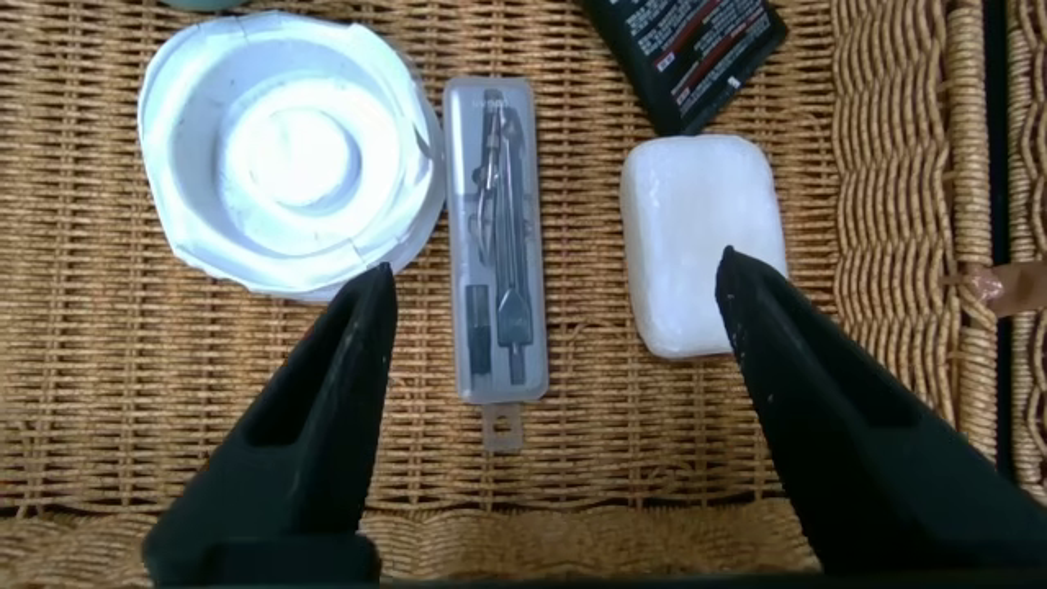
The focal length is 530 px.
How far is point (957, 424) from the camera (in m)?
0.17
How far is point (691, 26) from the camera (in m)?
0.22
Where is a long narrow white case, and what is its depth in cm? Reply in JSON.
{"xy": [496, 311], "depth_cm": 19.8}
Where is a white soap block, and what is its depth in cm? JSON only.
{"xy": [704, 242], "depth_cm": 20.1}
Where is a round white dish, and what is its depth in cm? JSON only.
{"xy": [293, 151], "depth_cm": 19.3}
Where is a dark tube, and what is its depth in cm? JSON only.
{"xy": [687, 48], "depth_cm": 21.6}
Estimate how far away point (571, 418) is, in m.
0.22
